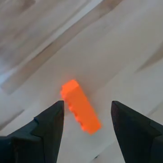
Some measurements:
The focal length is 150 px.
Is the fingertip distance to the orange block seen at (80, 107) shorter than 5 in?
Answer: yes
